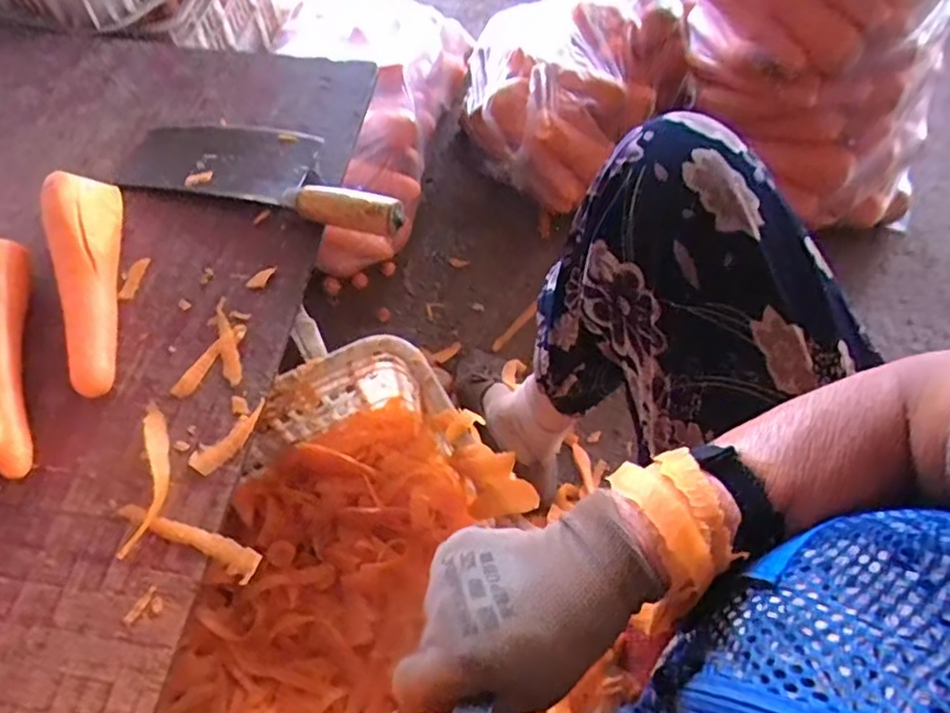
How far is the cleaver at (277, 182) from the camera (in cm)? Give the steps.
Opposite edges: (127, 158), (404, 211)
Actual size ≈ 24.6 cm
Size in pixels = √((404 − 127)² + (211 − 158)²) = 282 px
Focal length ≈ 640 px
Distance = focal length × actual size ÷ size in pixels = 640 × 24.6 ÷ 282 = 55.8 cm
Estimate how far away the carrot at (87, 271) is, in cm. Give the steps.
Opposite edges: (81, 176), (81, 395)
Actual size ≈ 16.8 cm
Size in pixels = 395 − 176 = 219 px
Distance = focal length × actual size ÷ size in pixels = 640 × 16.8 ÷ 219 = 49.1 cm
